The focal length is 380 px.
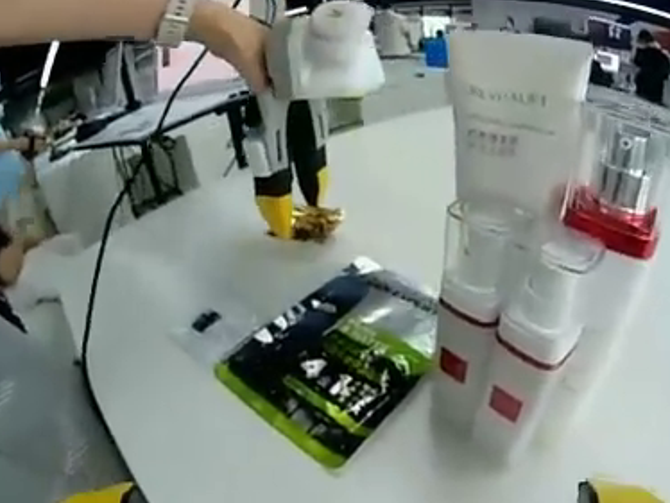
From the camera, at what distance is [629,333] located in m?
0.219

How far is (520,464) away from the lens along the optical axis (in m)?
0.154

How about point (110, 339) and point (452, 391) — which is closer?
point (452, 391)

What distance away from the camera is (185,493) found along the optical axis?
0.533 ft

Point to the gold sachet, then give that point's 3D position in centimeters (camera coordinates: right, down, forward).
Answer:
[314,222], at (-2.0, -2.8, 36.5)

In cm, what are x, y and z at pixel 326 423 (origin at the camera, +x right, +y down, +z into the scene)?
(-0.5, 9.4, 19.4)

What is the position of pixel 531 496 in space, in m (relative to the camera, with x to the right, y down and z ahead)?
(0.096, 0.115, 0.137)

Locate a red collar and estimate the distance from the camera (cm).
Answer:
(611, 222), 10.6 cm

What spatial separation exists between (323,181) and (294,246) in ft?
0.230

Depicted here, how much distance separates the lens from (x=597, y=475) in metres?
0.136

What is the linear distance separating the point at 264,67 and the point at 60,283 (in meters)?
0.371

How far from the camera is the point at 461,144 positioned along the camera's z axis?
0.151 metres

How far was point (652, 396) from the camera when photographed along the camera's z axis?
0.550 feet

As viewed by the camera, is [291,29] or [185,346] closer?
[291,29]

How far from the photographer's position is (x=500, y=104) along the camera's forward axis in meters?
0.131

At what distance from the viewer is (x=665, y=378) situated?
17.7cm

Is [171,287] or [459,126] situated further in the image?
[171,287]

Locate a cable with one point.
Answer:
(97, 271)

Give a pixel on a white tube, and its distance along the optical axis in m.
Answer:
[516,115], 0.128 m

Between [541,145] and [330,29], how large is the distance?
0.532 ft

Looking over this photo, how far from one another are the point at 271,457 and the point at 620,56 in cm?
469.9
